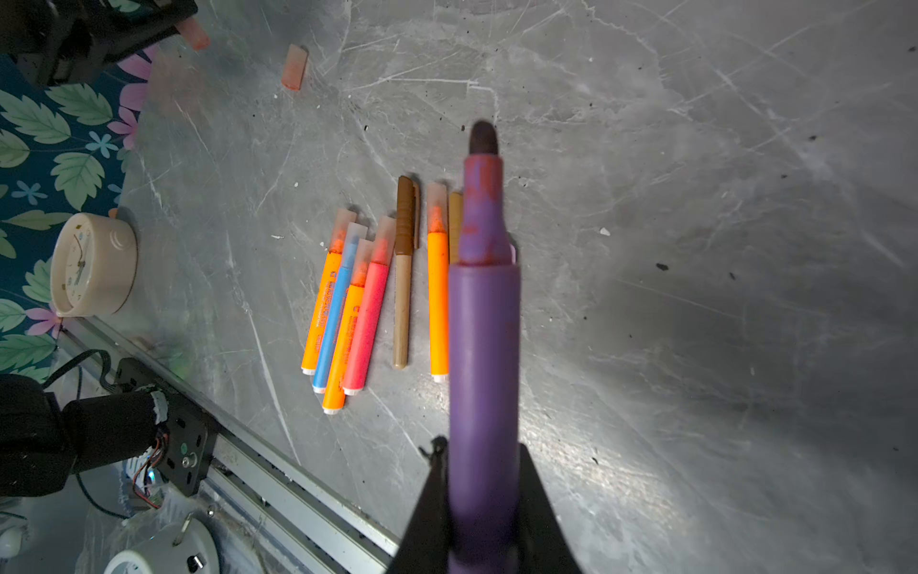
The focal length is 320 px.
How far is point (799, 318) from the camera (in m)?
0.159
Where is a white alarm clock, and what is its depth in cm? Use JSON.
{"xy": [93, 261], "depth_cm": 38.7}
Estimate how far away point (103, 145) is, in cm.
48.5
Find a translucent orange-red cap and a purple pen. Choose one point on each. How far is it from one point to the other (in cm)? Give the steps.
Translucent orange-red cap: at (384, 242), depth ≈ 25.3 cm
Purple pen: at (486, 273), depth ≈ 6.1 cm
Gap in the image plane ≈ 7.7 cm
Depth gap = 25.3 − 6.1 = 19.2 cm
Straight-line distance = √(gap in the image plane² + depth gap²) = √(7.7² + 19.2²) = 20.7 cm
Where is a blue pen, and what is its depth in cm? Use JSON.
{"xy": [355, 230], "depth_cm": 26.5}
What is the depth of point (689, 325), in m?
0.176
